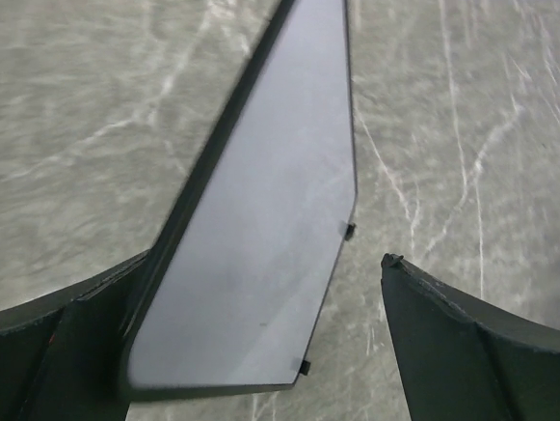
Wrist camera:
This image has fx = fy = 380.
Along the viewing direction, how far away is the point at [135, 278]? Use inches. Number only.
4.7

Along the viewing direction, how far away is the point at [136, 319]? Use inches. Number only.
4.5

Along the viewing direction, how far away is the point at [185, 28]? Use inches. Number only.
17.1

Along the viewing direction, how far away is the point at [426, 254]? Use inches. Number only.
18.2

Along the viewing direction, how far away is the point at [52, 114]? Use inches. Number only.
14.6

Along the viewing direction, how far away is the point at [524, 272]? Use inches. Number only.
19.7

